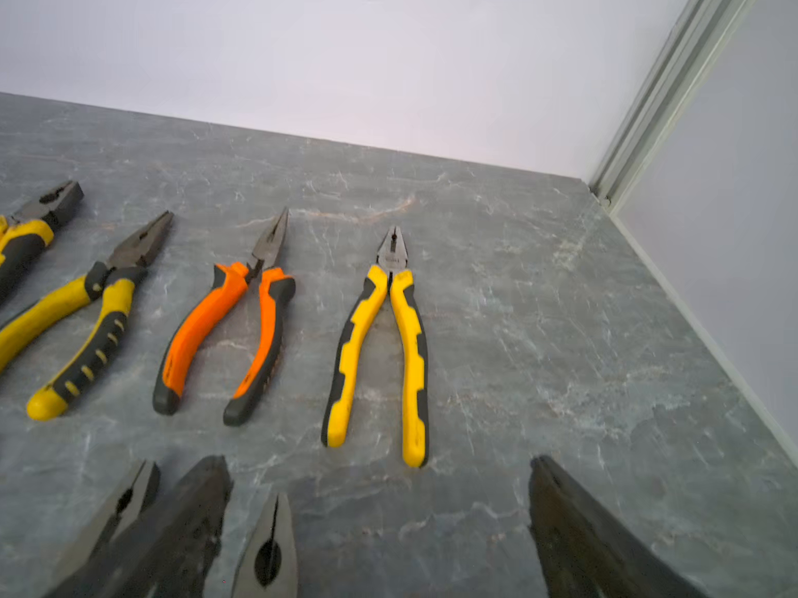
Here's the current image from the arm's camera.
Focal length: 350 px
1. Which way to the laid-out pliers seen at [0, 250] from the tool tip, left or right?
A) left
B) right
A
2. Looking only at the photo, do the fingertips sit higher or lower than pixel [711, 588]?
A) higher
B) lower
A
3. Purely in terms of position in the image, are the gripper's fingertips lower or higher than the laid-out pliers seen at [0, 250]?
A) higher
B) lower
B
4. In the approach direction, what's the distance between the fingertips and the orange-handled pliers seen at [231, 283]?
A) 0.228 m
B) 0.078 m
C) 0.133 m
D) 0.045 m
C
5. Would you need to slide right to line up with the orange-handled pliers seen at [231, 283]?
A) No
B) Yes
A
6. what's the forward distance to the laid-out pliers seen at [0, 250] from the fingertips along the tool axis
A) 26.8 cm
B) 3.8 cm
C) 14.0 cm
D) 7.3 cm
C
